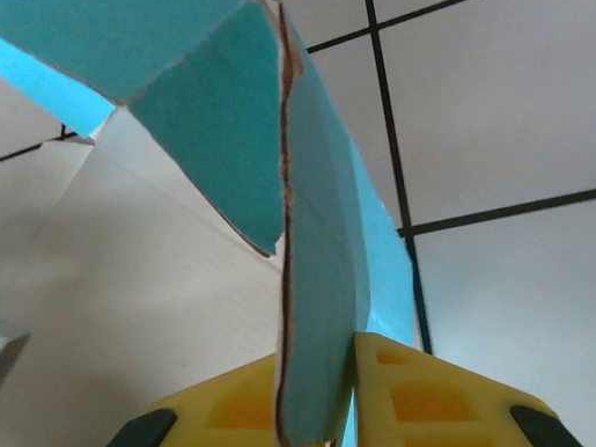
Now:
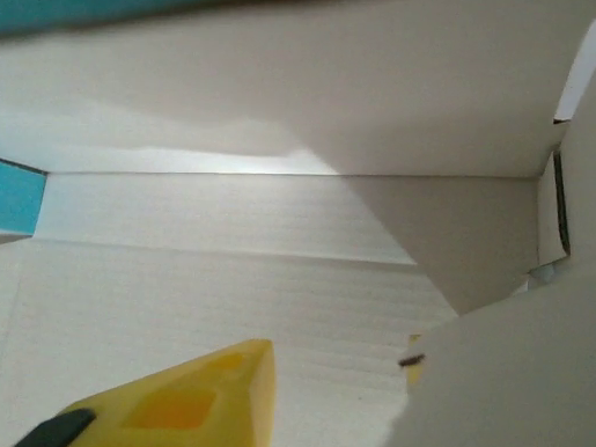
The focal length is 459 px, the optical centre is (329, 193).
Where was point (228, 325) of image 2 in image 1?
[116, 346]
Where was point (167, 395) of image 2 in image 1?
on the gripper
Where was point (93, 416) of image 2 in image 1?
on the gripper
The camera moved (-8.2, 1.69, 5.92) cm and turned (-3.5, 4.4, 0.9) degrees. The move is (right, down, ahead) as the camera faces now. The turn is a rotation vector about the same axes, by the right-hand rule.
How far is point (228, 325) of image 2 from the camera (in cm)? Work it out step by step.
Match in image 1: (116, 346)
Lens distortion: small
With the camera's turn undone = (116, 346) rotated by (3.5, -4.4, -0.9) degrees = (78, 324)
Parallax in x = 78 - 228 = -150 px
Pixels from centre = 78 - 329 = -251 px
Depth = (focal length · move right - pixels from centre · move ahead) / parallax = (459 · (-8.2) - (-251) · 5.92) / (-150) = (-3763.8 - (-1485.92)) / (-150) = -2277.88 / (-150) = 15.2 cm
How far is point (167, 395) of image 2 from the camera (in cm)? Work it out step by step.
Match in image 1: it moves with the camera, so can't triangulate
Estimated depth ≈ 7.0 cm
